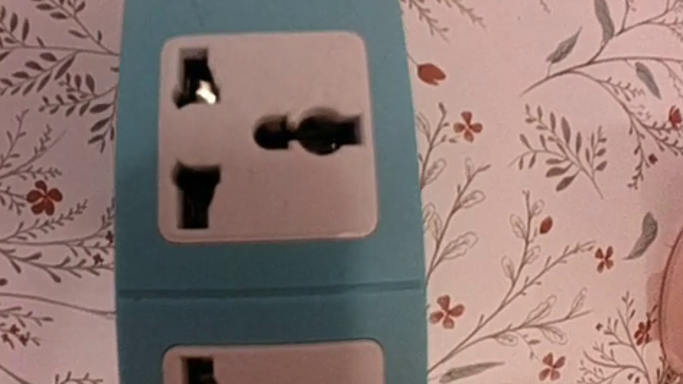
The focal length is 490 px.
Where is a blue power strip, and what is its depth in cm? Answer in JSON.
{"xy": [267, 110], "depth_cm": 7.1}
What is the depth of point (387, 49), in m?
0.07
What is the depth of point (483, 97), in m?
0.19
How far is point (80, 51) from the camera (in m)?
0.19
